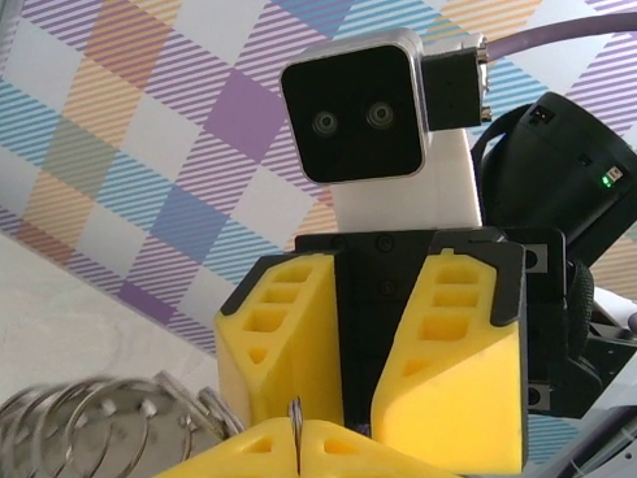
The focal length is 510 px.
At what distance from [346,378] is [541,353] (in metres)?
0.063

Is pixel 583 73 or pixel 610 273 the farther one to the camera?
pixel 610 273

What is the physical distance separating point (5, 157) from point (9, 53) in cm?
14.3

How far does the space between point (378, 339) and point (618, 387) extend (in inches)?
7.42

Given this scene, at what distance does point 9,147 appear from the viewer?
2.287ft

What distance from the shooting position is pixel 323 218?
69.4cm

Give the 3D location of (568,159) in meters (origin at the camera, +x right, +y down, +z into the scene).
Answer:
(0.104, -0.033, 0.216)

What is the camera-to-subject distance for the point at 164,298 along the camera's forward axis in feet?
2.493

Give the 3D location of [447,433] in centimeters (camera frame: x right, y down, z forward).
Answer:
(2.6, 3.9, 10.2)

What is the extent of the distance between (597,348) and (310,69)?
206 mm

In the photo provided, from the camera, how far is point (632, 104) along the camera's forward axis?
61.2 centimetres

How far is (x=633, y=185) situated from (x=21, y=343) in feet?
1.895

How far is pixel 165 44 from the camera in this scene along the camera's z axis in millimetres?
631

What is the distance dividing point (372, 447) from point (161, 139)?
2.153 feet

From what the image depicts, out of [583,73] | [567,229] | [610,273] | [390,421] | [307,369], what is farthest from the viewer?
[610,273]

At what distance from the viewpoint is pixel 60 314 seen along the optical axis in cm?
60.7

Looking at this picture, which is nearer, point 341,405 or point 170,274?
point 341,405

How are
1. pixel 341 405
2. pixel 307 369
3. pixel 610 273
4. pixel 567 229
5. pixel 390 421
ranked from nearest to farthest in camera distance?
pixel 390 421
pixel 307 369
pixel 341 405
pixel 567 229
pixel 610 273

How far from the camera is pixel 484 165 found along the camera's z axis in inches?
9.49

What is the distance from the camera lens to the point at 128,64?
0.643m

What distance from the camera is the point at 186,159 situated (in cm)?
68.2

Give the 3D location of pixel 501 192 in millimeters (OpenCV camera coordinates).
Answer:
(80, -20, 229)
